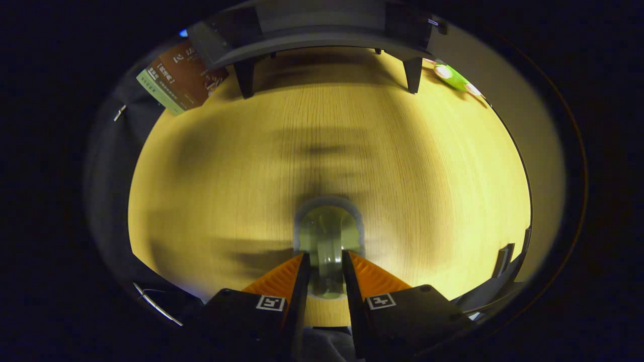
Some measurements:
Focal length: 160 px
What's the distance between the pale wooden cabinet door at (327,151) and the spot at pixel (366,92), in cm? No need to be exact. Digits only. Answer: 14
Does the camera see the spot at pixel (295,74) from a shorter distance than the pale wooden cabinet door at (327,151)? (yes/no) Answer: No.
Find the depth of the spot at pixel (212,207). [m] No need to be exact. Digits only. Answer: 0.17
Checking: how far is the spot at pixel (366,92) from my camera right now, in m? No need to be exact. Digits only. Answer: 0.21
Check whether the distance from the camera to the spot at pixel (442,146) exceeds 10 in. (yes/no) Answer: No.
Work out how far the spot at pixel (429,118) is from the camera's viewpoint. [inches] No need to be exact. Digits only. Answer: 8
